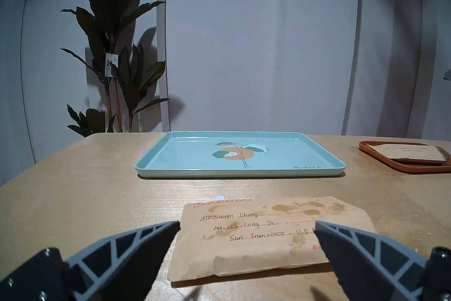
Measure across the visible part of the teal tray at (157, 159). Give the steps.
Actual span ≈ 34.5 cm
Opposite edges: (143, 155), (333, 154)
Span in pixels = √((333 - 143)² + (155 - 154)²) = 190 px
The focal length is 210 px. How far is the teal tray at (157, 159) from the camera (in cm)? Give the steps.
Depth = focal length · actual span / span in pixels = 210 · 34.5 / 190 = 38.1 cm
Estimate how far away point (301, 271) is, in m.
0.165
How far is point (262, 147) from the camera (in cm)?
44.5
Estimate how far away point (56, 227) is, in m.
0.187
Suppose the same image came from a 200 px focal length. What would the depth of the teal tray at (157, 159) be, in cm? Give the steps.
Depth = focal length · actual span / span in pixels = 200 · 34.5 / 190 = 36.3 cm
